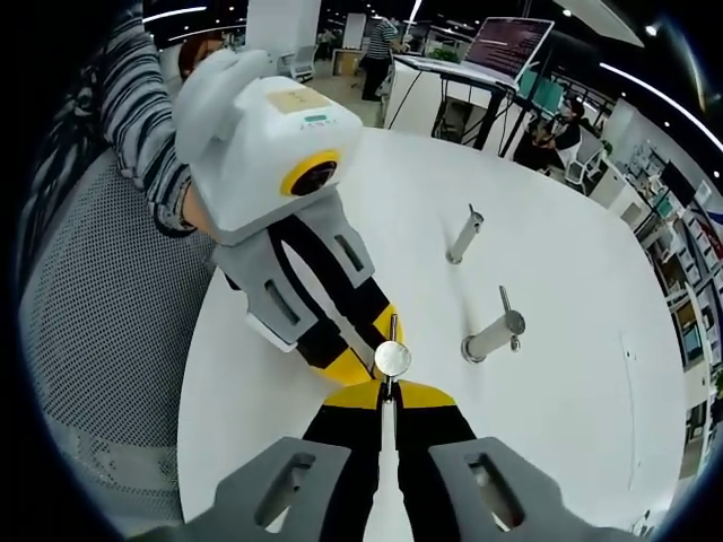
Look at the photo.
Can you measure the point at (252, 217) to the point at (519, 201)?
[a] 0.290 meters [b] 0.200 meters [c] 0.138 meters [d] 0.421 meters
d
Can you measure the point at (531, 208) to the point at (320, 209)?
[a] 0.261 meters [b] 0.174 meters [c] 0.391 meters
c
Can you measure the point at (312, 149) to the point at (369, 290)?
[a] 0.051 meters [b] 0.095 meters [c] 0.027 meters [d] 0.015 meters
b
In terms of distance from the camera, does the point at (252, 217) exceed the point at (531, 208)?
[a] Yes [b] No
b
Okay, how far behind the point at (288, 182) does the point at (519, 201) sit?
[a] 0.058 meters [b] 0.276 meters [c] 0.027 meters [d] 0.127 meters
b
closer to camera: the point at (312, 149) or the point at (320, 209)?
[a] the point at (320, 209) [b] the point at (312, 149)
b
